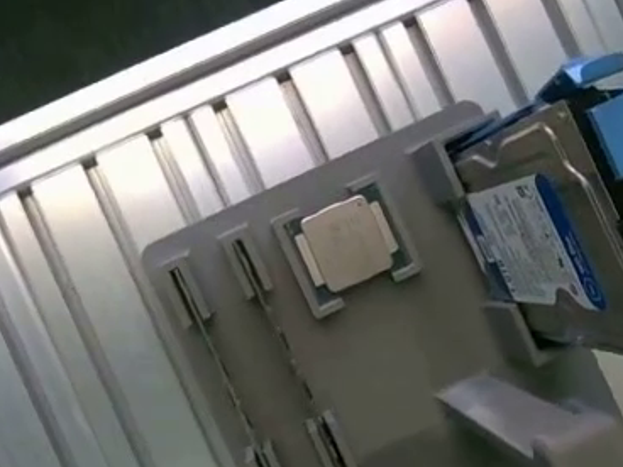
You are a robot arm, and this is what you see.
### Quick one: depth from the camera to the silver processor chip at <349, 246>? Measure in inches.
I'd say 14.0 inches.

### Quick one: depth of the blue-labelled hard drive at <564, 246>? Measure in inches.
I'd say 10.4 inches.

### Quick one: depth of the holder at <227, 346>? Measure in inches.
I'd say 14.4 inches.

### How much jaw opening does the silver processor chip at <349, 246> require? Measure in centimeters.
I'd estimate 4.9 centimeters.

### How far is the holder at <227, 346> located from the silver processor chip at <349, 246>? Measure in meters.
I get 0.086 meters.

